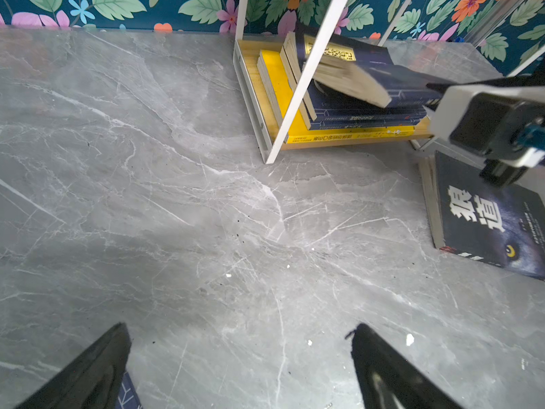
Checking: how far is pixel (455, 76) from the black wolf-cover book @ (494, 226)? In centimetres, please. Roughly is fine.
Answer:
about 41 cm
Checking: how far is pixel (107, 362) from pixel (39, 287)? In centimetres, please. Roughly is fine.
Answer:
about 19 cm
Checking: how far is pixel (495, 171) from pixel (145, 325)? In centimetres, please. Roughly is fine.
Answer:
about 34 cm
Checking: how far is pixel (235, 370) from pixel (117, 101)? In centimetres, please. Roughly is fine.
Answer:
about 34 cm
How far into the scene is the black wolf-cover book @ (494, 226), counting from the camera? In centimetres, please. Roughly is fine.
Answer:
about 38 cm
